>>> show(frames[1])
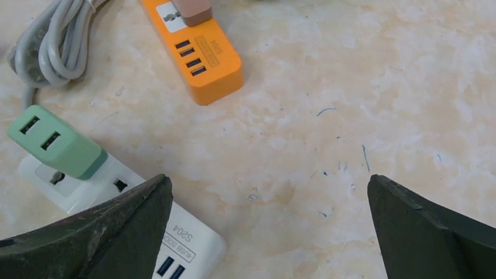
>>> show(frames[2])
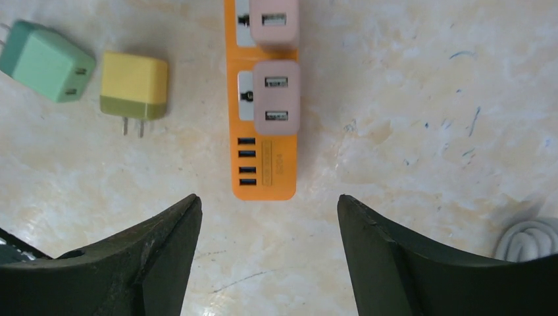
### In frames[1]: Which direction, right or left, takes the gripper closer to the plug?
left

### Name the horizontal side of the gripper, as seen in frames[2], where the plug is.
left

